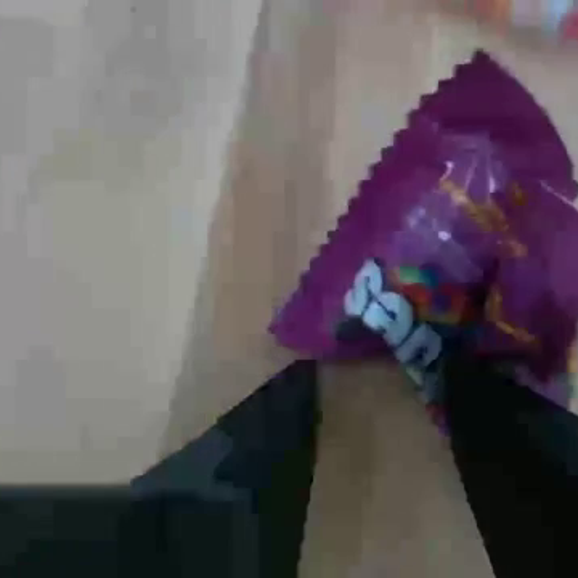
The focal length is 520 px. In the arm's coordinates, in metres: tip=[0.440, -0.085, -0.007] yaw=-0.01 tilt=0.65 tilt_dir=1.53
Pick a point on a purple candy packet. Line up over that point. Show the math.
Purple candy packet: pixel (466, 264)
Where the gripper would land: (388, 384)
Gap right in the image ≈ 0.012 m
Gap up in the image ≈ 0.017 m
Image right, in the arm's axes = (cos(yaw), sin(yaw)) = (cos(-0.01), sin(-0.01)) = (1.000, -0.010)
Image up, in the arm's axes = (-sin(yaw), cos(yaw)) = (0.010, 1.000)
Move = gap right * image right + gap up * image up = 0.012 * (1.000, -0.010) + 0.017 * (0.010, 1.000) = (0.012, 0.017) m
Target = tip + move = (0.440, -0.085) + (0.012, 0.017) = (0.452, -0.068) m
Length of the move = sqrt(0.012^2 + 0.017^2) = 0.021 m
Lined up before the move (within 0.02 m)? 0.021 >= 0.02, so no
